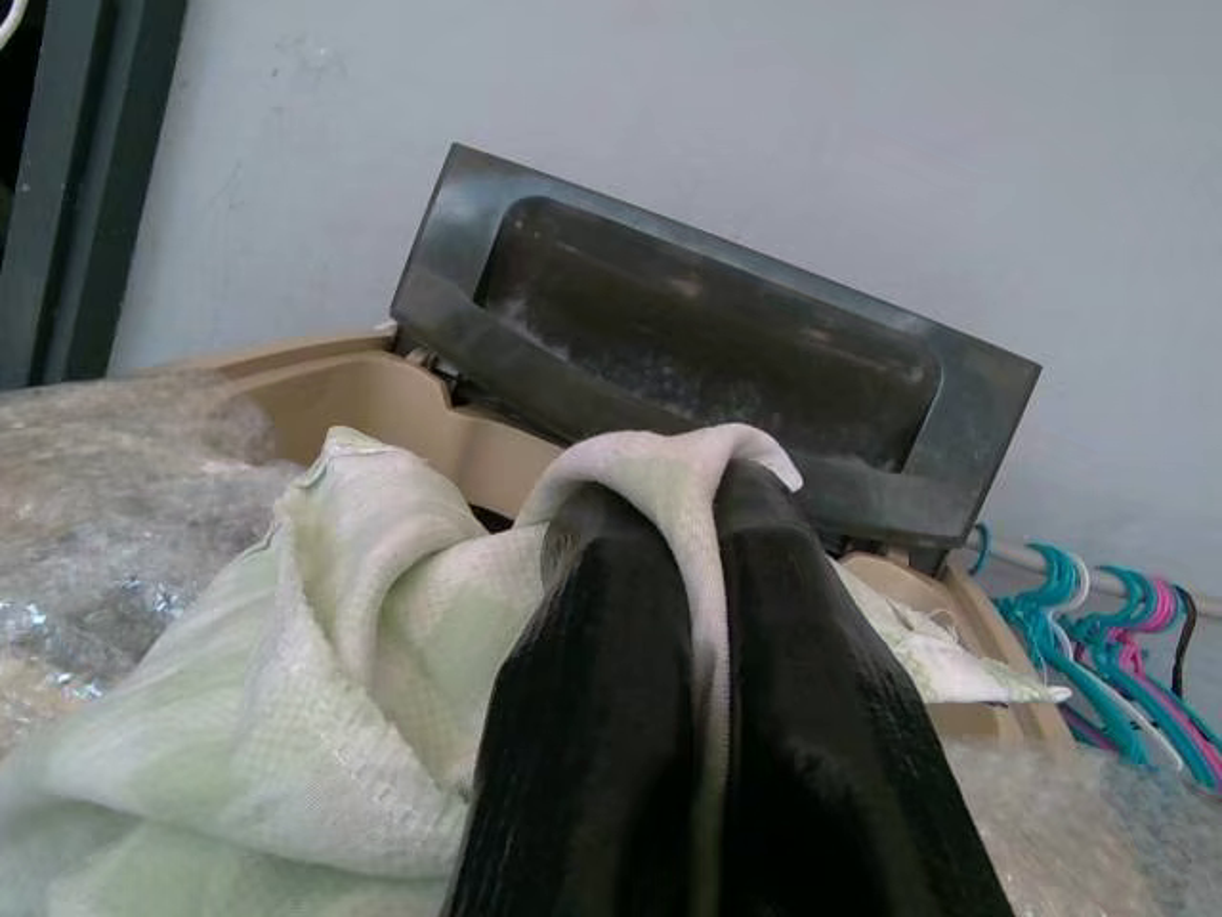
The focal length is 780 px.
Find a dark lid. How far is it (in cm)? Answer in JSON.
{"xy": [587, 314], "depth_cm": 58.0}
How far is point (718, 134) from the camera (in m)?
0.649
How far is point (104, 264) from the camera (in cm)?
74.7
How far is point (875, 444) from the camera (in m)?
0.551
